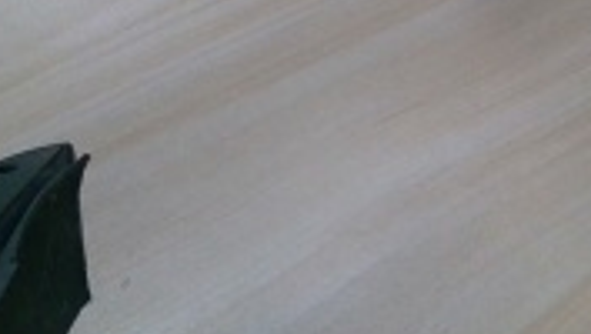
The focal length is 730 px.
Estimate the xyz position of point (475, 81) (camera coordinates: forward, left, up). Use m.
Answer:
(0.192, -0.048, 0.023)

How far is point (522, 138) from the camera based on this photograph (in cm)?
18.3

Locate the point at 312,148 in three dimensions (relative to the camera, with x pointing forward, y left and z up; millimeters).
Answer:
(172, -4, 5)

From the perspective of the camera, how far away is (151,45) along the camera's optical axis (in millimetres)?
183

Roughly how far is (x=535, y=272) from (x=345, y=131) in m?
0.054

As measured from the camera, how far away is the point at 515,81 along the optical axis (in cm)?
19.5

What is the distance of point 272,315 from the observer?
147mm

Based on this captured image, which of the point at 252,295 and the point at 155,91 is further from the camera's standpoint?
the point at 155,91

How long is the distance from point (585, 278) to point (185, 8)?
0.119 m

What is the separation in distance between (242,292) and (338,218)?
1.11 inches

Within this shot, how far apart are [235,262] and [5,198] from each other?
0.076m

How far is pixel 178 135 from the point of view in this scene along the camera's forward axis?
168 mm

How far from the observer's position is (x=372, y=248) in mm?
159

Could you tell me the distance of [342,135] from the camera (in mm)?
176

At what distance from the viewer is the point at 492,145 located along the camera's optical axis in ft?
0.593

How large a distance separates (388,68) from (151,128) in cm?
6.5

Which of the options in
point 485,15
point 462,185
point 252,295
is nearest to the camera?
point 252,295

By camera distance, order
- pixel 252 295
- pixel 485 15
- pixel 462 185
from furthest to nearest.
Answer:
pixel 485 15, pixel 462 185, pixel 252 295

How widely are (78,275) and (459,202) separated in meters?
0.097

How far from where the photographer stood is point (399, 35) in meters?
0.198

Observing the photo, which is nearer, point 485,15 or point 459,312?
point 459,312

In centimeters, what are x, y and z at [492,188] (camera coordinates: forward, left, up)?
(17.3, -4.7, -0.5)
